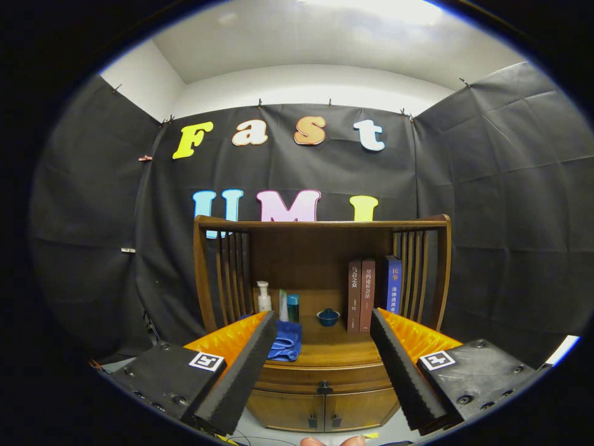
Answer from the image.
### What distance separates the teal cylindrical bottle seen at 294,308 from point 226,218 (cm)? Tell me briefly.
68.2 cm or so.

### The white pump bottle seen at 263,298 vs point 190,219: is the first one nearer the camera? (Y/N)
Y

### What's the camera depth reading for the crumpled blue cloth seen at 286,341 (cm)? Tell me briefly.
Roughly 41.5 cm from the viewpoint.

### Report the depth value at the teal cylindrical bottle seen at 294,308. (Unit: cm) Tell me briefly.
About 57.9 cm.

